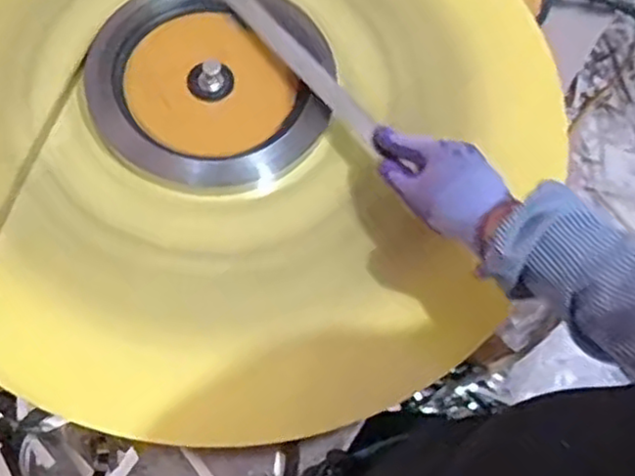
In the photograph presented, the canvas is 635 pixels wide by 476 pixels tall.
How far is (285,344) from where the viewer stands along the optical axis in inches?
25.20

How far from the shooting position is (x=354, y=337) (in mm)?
650

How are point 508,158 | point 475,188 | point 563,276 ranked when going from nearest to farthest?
point 563,276, point 475,188, point 508,158

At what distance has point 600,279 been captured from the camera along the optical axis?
544mm

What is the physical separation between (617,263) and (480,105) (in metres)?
0.30

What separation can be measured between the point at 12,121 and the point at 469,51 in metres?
0.50

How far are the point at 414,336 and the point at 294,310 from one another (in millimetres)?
114

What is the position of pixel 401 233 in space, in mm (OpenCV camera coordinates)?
(78, -4, 705)

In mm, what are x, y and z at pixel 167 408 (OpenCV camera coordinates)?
(-136, 155, 604)

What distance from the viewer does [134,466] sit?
61.6 cm

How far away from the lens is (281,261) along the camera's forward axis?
0.65m

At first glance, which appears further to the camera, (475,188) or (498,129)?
(498,129)

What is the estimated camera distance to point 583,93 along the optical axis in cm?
186.4

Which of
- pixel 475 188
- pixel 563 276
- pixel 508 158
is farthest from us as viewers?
pixel 508 158

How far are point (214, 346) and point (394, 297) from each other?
0.584 ft

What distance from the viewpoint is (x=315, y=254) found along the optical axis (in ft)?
2.16

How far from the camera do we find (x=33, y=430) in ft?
2.00

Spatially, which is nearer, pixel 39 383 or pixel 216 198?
pixel 39 383

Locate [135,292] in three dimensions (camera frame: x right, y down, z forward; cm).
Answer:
(-17.0, 5.1, 61.7)

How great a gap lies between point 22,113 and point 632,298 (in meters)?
0.58

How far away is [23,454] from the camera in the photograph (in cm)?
59.9

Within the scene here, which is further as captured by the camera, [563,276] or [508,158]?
[508,158]

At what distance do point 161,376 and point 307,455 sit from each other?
0.510 feet
